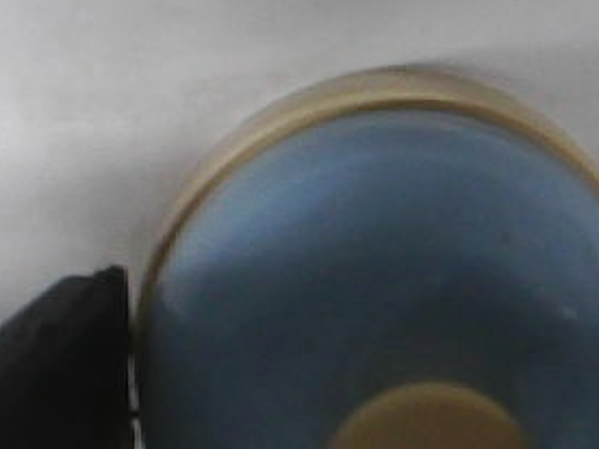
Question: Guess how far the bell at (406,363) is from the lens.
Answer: Somewhere near 10.2 cm.

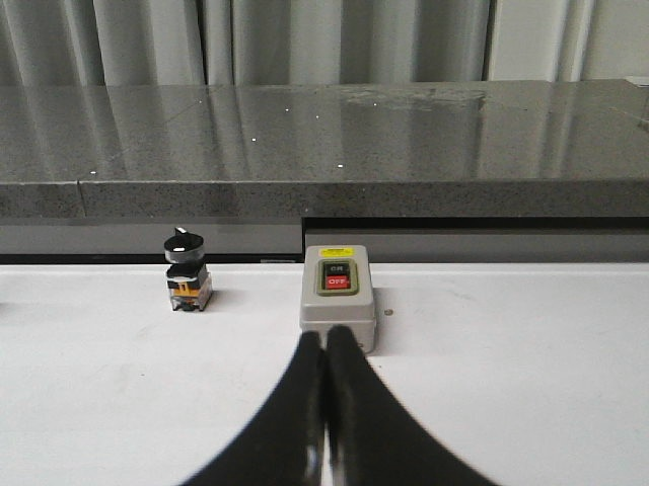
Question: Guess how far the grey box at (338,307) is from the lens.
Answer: Somewhere near 37.8 cm.

